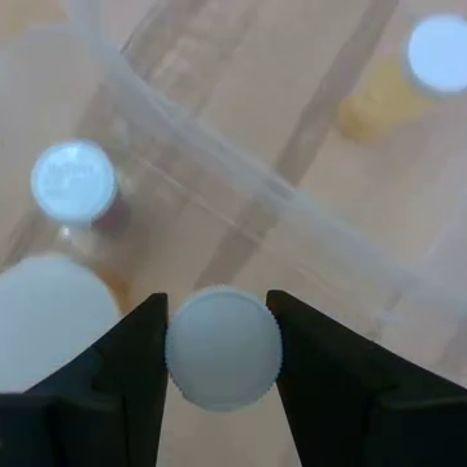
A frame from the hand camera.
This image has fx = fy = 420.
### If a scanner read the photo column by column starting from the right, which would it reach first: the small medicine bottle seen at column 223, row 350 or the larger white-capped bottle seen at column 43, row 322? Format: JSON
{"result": "the small medicine bottle"}

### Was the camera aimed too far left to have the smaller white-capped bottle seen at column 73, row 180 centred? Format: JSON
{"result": "no"}

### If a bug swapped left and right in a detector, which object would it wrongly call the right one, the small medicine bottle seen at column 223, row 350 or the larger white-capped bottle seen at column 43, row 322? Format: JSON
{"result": "the larger white-capped bottle"}

